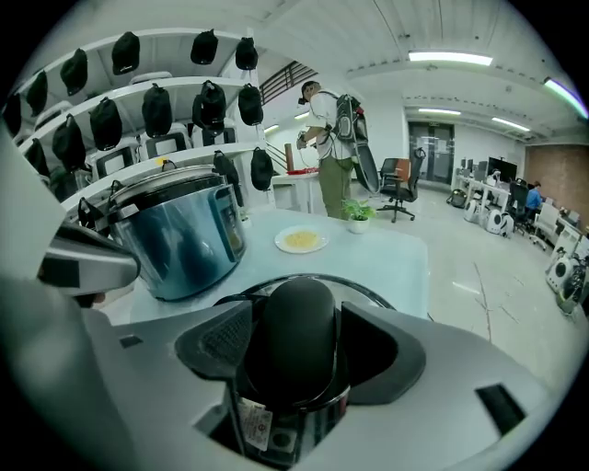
**Could you estimate how far pixel (338, 131) is from the camera?**
Around 91.6 centimetres.

**Could you estimate how far pixel (367, 286) is from the camera?**
Around 21.0 centimetres.

**Could you estimate how far pixel (253, 221) is from the camera?**
Around 55.2 centimetres.

**Could you estimate how far pixel (353, 144) is from the camera?**
Around 93.3 centimetres.

**Could you estimate how far pixel (205, 233) is from the camera?**
Around 19.7 centimetres.

